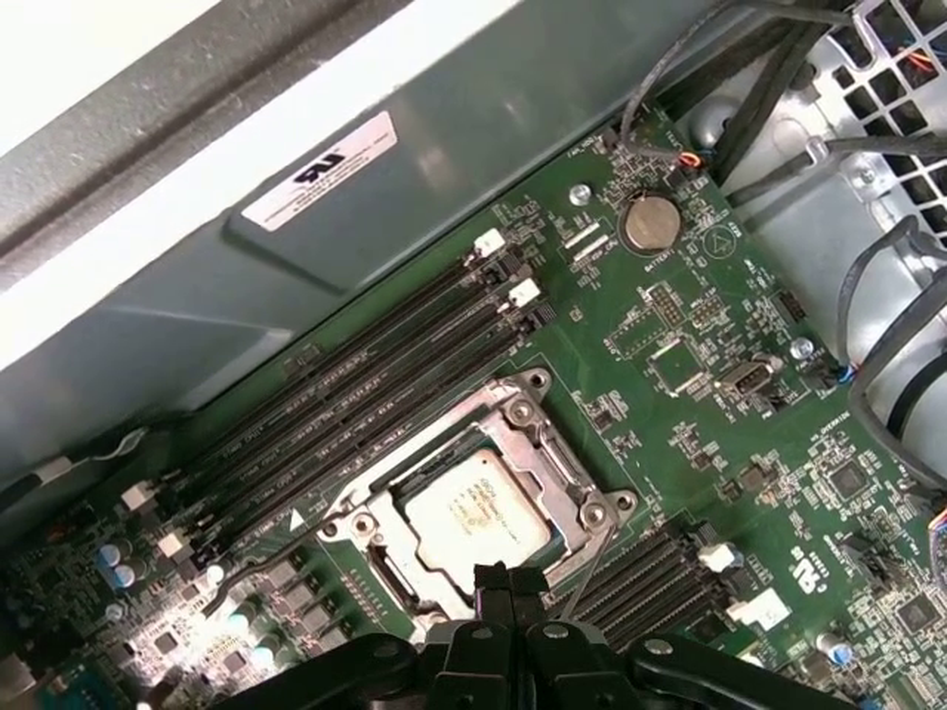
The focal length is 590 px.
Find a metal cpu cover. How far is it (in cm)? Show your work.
Pixel: (484, 487)
Edges: (382, 582), (568, 449)
Size in pixels = sqrt((568 - 382)^2 + (582 - 449)^2) = 229 px
Physical size: about 8.3 cm
Depth = focal length * physical size / size in pixels = 590 * 8.3 / 229 = 21.4 cm
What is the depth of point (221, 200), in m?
0.067
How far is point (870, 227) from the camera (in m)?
0.233
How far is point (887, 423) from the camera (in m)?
0.228
